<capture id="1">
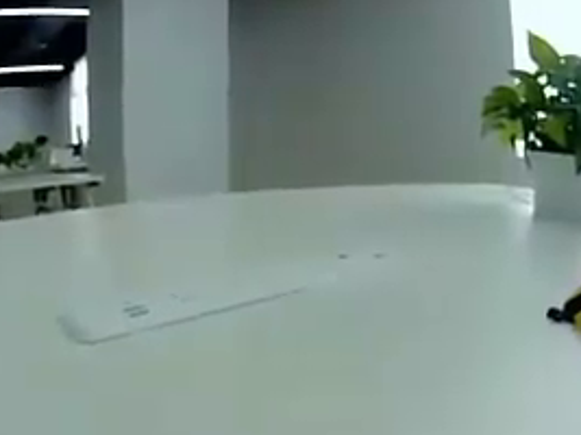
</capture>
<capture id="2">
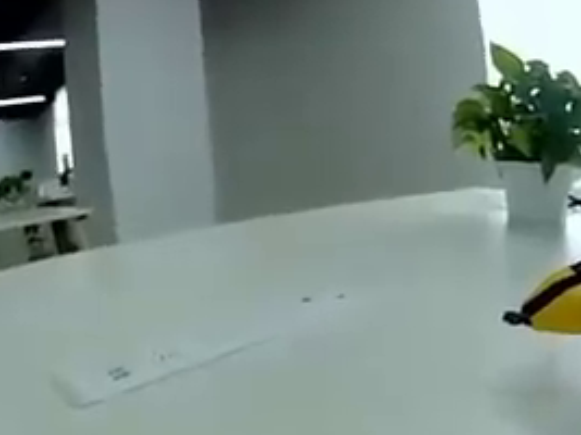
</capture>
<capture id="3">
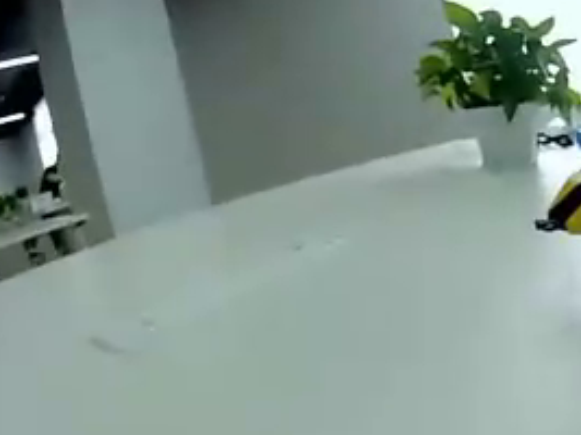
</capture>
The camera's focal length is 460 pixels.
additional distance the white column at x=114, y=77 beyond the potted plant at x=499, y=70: 1.55 meters
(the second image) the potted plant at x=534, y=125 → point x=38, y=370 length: 0.80 meters
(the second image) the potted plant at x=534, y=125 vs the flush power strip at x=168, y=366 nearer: the flush power strip
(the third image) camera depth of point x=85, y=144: 2.24 meters
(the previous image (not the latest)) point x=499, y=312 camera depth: 0.36 meters
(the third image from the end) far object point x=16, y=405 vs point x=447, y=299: point x=447, y=299
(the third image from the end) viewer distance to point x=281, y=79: 3.25 meters
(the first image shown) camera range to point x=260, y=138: 3.48 meters
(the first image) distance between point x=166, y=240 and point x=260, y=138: 3.12 meters
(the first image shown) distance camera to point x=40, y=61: 4.56 meters
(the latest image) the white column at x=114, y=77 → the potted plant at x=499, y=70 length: 2.11 meters
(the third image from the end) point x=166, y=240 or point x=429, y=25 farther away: point x=429, y=25
